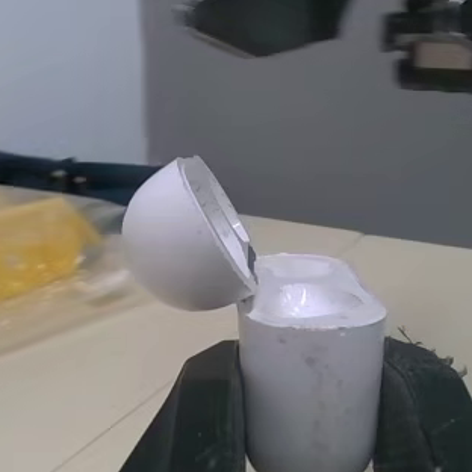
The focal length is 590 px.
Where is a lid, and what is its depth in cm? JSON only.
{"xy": [189, 254], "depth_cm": 7.9}
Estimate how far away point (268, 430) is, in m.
0.081
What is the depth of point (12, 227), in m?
0.498
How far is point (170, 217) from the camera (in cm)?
7.8
